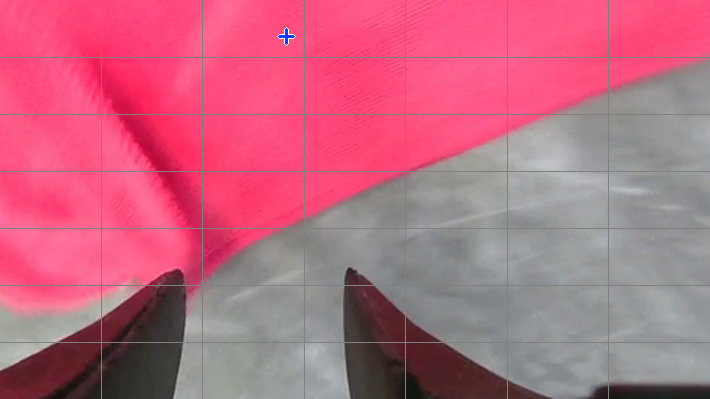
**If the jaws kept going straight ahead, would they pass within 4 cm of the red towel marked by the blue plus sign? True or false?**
True

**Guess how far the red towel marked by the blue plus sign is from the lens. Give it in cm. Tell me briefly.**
18.8 cm or so.

